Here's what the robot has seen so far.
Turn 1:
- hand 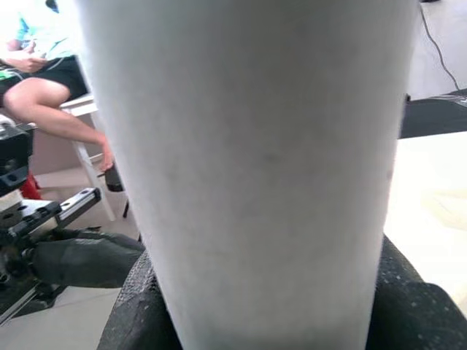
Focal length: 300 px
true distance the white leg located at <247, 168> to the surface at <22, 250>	19.2 cm.
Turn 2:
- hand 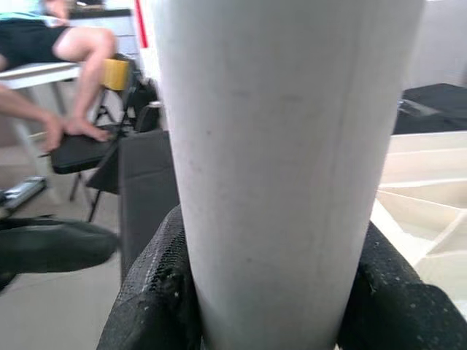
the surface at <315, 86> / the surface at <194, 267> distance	4.2 cm.
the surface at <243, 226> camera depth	5.2 cm.
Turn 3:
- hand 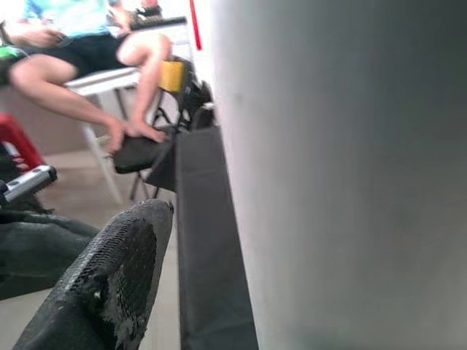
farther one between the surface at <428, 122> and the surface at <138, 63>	The surface at <138, 63>.
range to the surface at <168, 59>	105.7 cm.
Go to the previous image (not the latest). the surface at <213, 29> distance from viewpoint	4.2 cm.
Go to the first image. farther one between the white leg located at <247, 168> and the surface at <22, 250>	The surface at <22, 250>.
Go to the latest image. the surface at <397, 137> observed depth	4.2 cm.
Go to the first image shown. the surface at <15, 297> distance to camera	17.1 cm.
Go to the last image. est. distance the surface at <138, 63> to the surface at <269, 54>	113.7 cm.
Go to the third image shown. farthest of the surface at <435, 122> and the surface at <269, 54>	The surface at <269, 54>.
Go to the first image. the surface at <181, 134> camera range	4.5 cm.
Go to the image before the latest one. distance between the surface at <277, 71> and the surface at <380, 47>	1.6 cm.
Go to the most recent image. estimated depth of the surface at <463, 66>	3.9 cm.
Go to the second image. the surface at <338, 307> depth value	6.0 cm.
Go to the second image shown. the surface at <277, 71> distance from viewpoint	4.2 cm.
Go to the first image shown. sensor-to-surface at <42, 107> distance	101.5 cm.
